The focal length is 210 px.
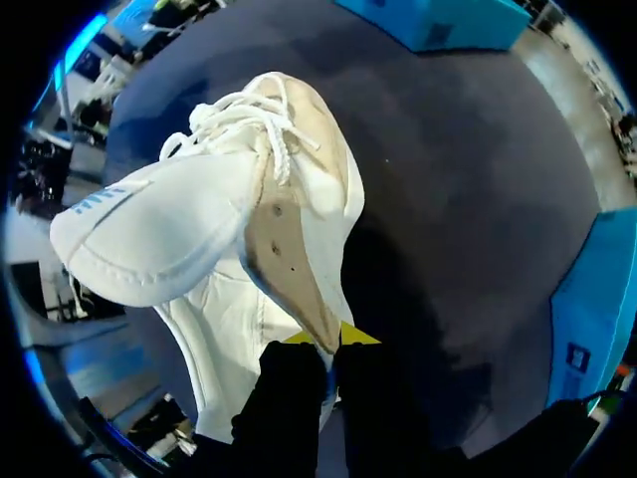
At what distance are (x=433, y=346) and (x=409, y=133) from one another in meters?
0.230

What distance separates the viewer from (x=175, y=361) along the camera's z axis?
0.723 feet

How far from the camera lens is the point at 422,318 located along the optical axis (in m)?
0.190

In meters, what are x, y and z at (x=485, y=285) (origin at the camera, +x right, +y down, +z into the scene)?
(0.168, 0.045, 0.183)

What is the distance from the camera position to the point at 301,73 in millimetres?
203

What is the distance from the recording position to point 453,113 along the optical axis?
18.5 cm

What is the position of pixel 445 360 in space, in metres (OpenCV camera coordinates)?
(0.129, 0.132, 0.187)

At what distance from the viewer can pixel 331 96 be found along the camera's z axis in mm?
199

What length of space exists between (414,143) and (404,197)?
63 mm

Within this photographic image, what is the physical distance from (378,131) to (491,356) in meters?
0.301

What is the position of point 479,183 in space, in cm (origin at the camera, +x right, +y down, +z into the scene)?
(16.3, -6.8, 18.3)

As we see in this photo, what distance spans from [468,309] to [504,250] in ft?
0.263

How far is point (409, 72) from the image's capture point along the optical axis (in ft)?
0.622

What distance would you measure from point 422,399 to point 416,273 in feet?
0.545

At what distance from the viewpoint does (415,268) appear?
19.1cm

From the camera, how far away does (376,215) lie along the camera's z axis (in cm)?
19.5

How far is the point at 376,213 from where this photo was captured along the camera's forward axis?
7.68 inches

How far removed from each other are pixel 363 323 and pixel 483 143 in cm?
25.0
